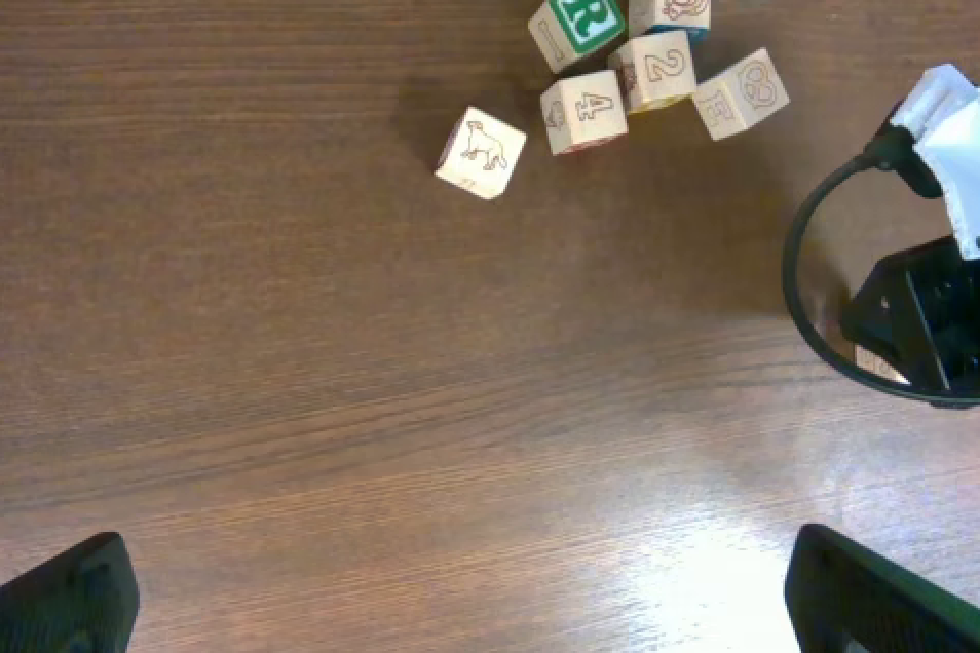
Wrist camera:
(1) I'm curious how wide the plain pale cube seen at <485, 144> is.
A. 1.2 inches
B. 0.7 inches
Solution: A. 1.2 inches
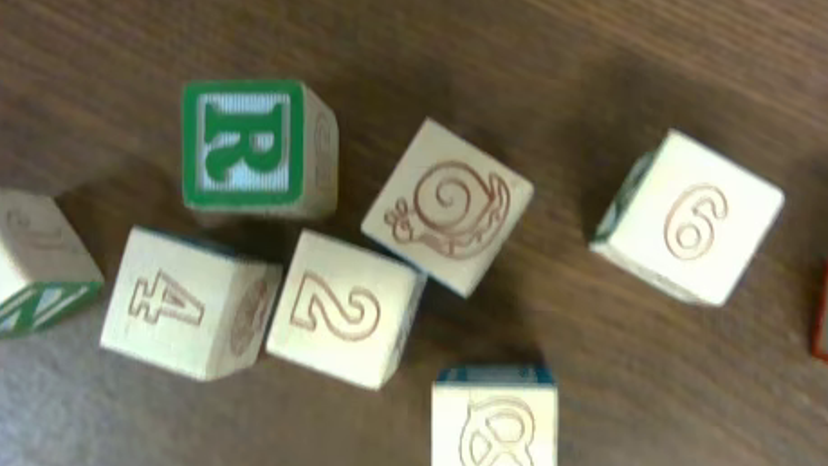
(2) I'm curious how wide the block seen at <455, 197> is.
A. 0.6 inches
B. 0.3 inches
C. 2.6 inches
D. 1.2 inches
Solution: D. 1.2 inches
